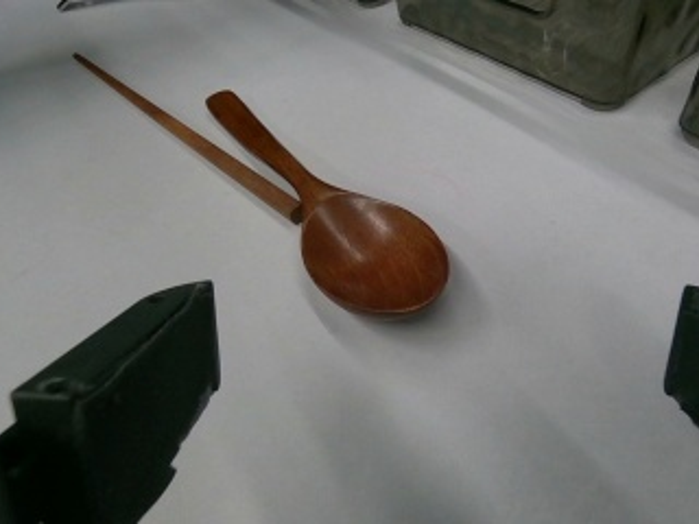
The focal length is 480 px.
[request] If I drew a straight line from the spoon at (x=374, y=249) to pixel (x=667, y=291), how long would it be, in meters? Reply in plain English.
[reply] The straight-line distance between the spoon at (x=374, y=249) and pixel (x=667, y=291) is 0.091m.
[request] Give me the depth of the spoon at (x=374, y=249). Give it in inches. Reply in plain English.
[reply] The distance between the lens and the spoon at (x=374, y=249) is 5.9in.
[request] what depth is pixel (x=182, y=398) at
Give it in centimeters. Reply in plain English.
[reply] The distance between the lens and pixel (x=182, y=398) is 7.7cm.
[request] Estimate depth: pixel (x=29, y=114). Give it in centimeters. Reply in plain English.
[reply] The estimated depth of pixel (x=29, y=114) from the camera is 30.2cm.
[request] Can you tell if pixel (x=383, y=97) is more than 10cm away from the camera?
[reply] yep
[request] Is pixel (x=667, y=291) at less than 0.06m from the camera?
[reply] nope
